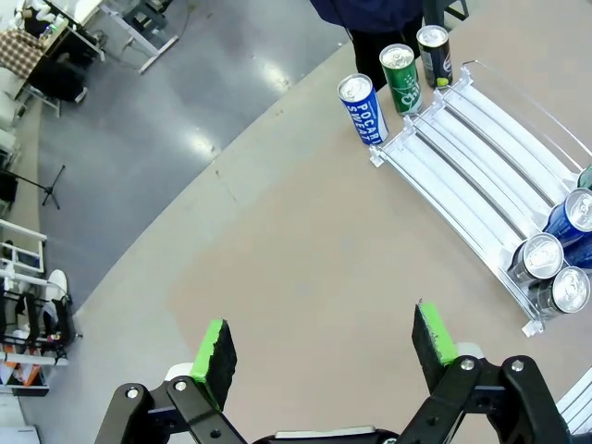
Of the point at (511, 168) and the point at (308, 114), which one is farther from the camera?
Answer:
point at (308, 114)
What depth does the camera see the point at (61, 347) at in m? Leave out the unit.
Answer:
1.88
How far into the scene is the point at (33, 166), counting from the camera in m? Leave out the unit.
Answer:
3.22
Give me the range from the camera to the point at (235, 91). In m, please. Leave out the unit.
Answer:
2.01
Guess how far the point at (129, 54) is from the lens. In m, please. Leave out the unit.
Answer:
2.90
In three-dimensional space, how far apart are the point at (511, 168) and the point at (308, 114) in m? Leave out the unit.
Answer:
1.41
